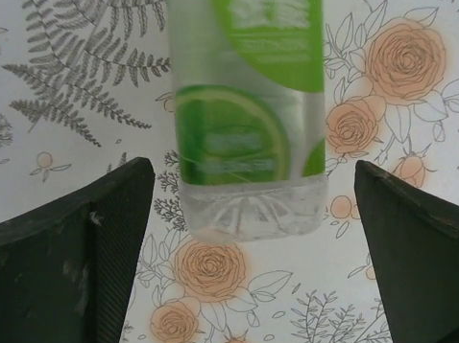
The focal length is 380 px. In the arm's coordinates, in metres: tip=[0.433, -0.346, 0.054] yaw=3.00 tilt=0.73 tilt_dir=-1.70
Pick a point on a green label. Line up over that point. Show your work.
Green label: at (268, 12)
Spot straight below the gripper: (252, 166)
Offset right in the image ≈ 0.006 m
Offset up in the image ≈ 0.056 m
Image right, in the arm's axes = (cos(yaw), sin(yaw)) = (cos(3.00), sin(3.00)) = (-0.990, 0.141)
Image up, in the arm's axes = (-sin(yaw), cos(yaw)) = (-0.141, -0.990)
Move = offset right × image right + offset up × image up = 0.006 × (-0.990, 0.141) + 0.056 × (-0.141, -0.990) = (-0.014, -0.055) m
Goal = tip + move = (0.433, -0.346) + (-0.014, -0.055) = (0.419, -0.401) m
Length of the move = √((-0.014)² + (-0.055)²) = 0.057 m
Already lined up (within 0.02 m)? 0.057 ≥ 0.02, so no
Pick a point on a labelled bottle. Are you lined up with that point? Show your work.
Labelled bottle: at (245, 58)
Spot straight below the gripper: (252, 166)
Offset right in the image ≈ -0.001 m
Offset up in the image ≈ 0.041 m
Image right, in the arm's axes = (cos(yaw), sin(yaw)) = (cos(3.00), sin(3.00)) = (-0.990, 0.141)
Image up, in the arm's axes = (-sin(yaw), cos(yaw)) = (-0.141, -0.990)
Move = offset right × image right + offset up × image up = -0.001 × (-0.990, 0.141) + 0.041 × (-0.141, -0.990) = (-0.005, -0.041) m
Goal = tip + move = (0.433, -0.346) + (-0.005, -0.041) = (0.428, -0.387) m
Length of the move = √((-0.005)² + (-0.041)²) = 0.041 m
Lined up (within 0.02 m)? 0.041 ≥ 0.02, so no
